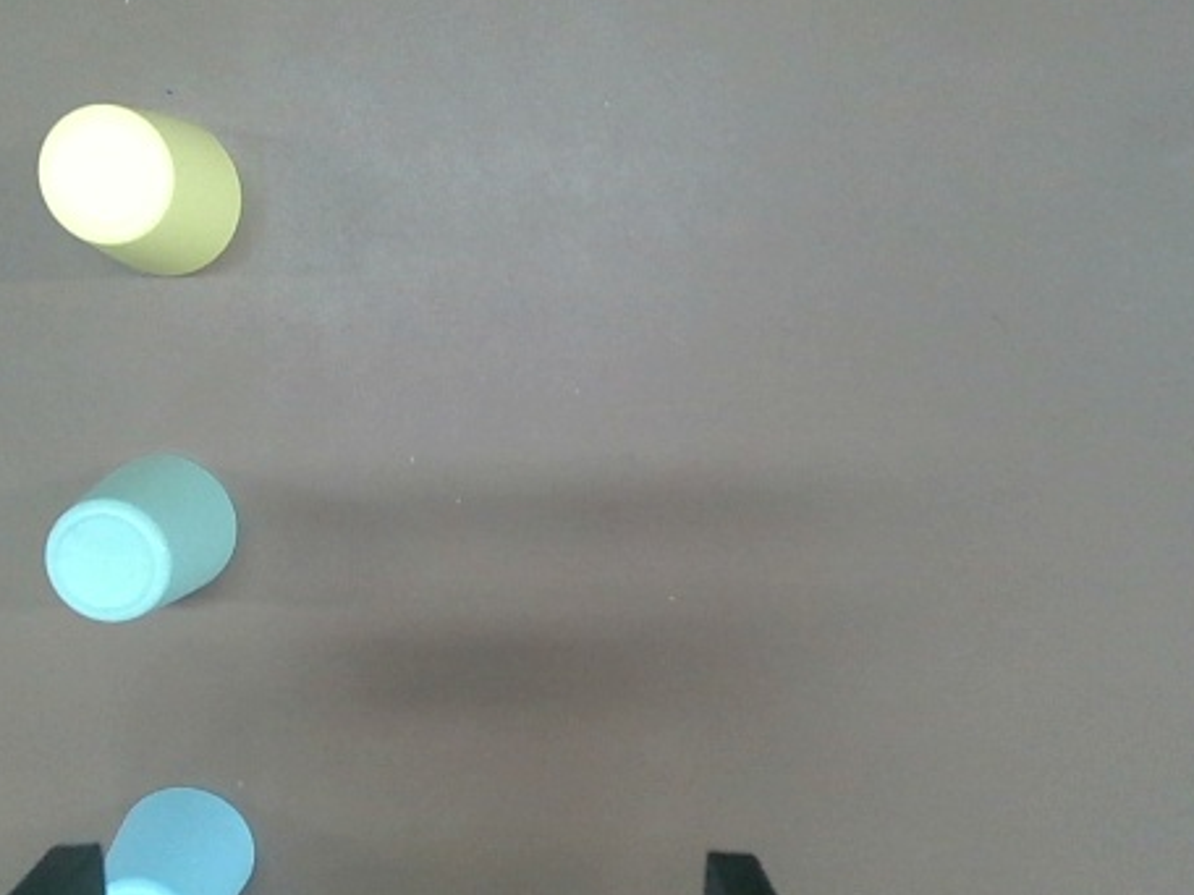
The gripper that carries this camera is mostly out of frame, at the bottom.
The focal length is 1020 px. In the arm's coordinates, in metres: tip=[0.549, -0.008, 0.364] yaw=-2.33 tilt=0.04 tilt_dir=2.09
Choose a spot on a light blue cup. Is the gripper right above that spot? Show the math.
Light blue cup: at (168, 885)
Where the gripper would land: (463, 514)
Offset right in the image ~ -0.142 m
Offset up in the image ~ -0.165 m
Image right, in the arm's axes = (cos(yaw), sin(yaw)) = (cos(-2.33), sin(-2.33)) = (-0.688, -0.725)
Image up, in the arm's axes = (-sin(yaw), cos(yaw)) = (0.725, -0.688)
Move = offset right * image right + offset up * image up = -0.142 * (-0.688, -0.725) + (-0.165) * (0.725, -0.688) = (-0.022, 0.216) m
Goal = tip + move = (0.549, -0.008) + (-0.022, 0.216) = (0.527, 0.208) m
Length of the move = sqrt((-0.022)**2 + 0.216**2) = 0.217 m
Lined up (within 0.02 m)? 0.217 >= 0.02, so no
